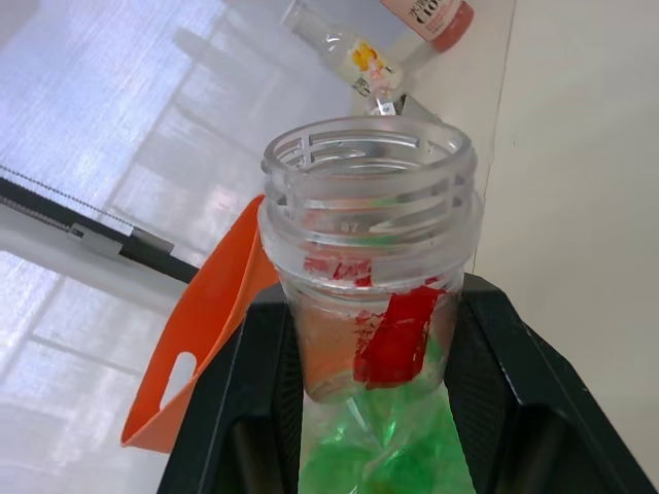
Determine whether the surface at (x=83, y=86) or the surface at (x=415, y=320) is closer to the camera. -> Going with the surface at (x=415, y=320).
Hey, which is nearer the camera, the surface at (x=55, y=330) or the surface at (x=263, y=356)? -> The surface at (x=263, y=356) is in front.
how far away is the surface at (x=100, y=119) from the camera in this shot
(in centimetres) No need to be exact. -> About 70 cm from the camera.
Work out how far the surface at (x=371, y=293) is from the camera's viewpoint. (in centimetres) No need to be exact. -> I'd estimate 7 cm.
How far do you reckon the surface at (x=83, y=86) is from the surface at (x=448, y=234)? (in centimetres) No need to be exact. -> About 82 cm, straight-line.
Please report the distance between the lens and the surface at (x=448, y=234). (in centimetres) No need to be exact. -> I'd say 7 cm.
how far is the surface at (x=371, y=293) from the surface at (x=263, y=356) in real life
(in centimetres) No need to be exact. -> Around 2 cm.
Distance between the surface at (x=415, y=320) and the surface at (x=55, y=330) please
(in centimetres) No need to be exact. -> roughly 69 cm
